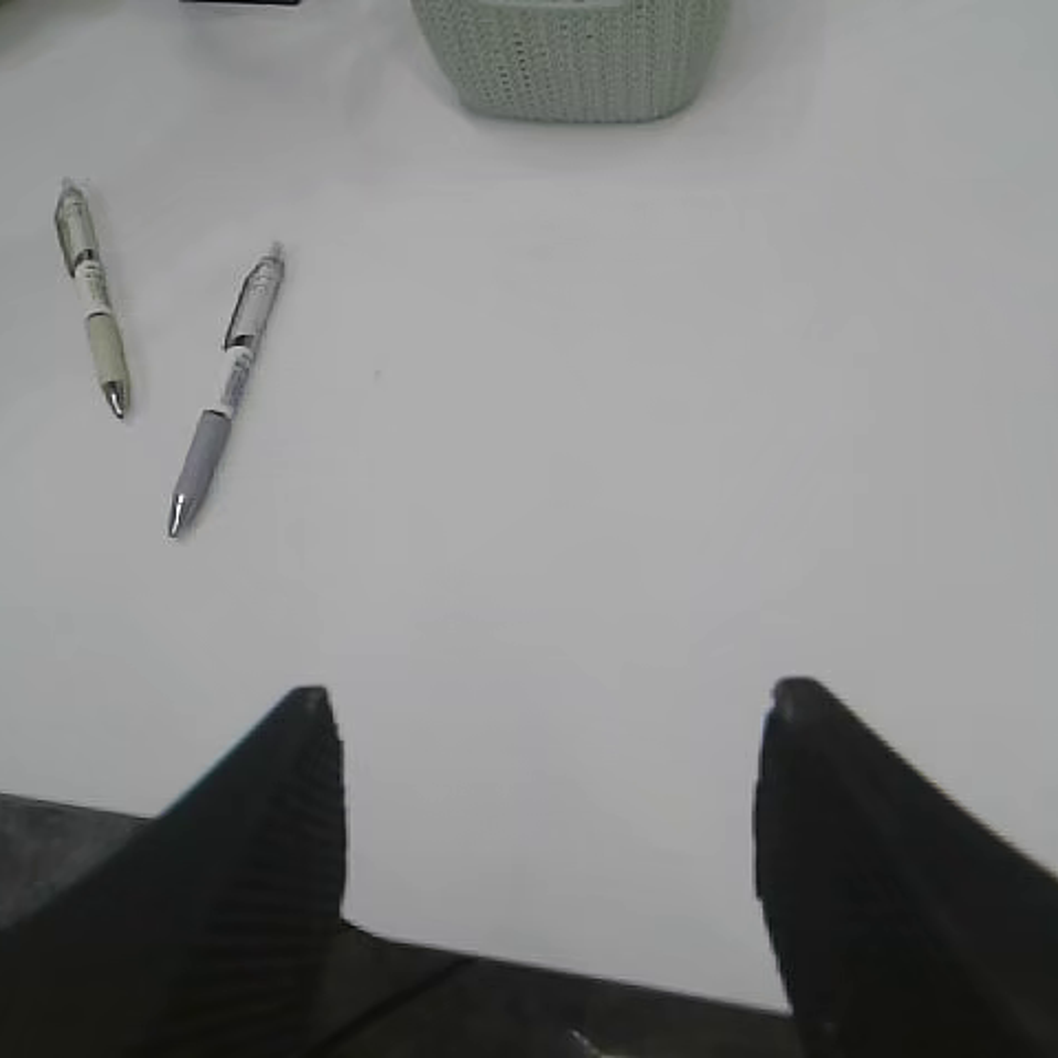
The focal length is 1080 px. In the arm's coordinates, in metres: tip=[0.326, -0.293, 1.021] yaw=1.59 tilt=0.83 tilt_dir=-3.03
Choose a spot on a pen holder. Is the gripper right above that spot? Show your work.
Pen holder: at (536, 60)
Spot straight below the gripper: (610, 868)
Gap right in the picture ≈ -0.019 m
Gap up in the picture ≈ 0.338 m
Picture right, in the arm's axes = (cos(yaw), sin(yaw)) = (cos(1.59), sin(1.59)) = (-0.019, 1.000)
Picture up, in the arm's axes = (-sin(yaw), cos(yaw)) = (-1.000, -0.019)
Move = gap right × picture right + gap up × picture up = -0.019 × (-0.019, 1.000) + 0.338 × (-1.000, -0.019) = (-0.338, -0.025) m
Goal = tip + move = (0.326, -0.293) + (-0.338, -0.025) = (-0.012, -0.318) m
Distance to move = √((-0.338)² + (-0.025)²) = 0.339 m
Lined up (within 0.02 m)? 0.339 ≥ 0.02, so no
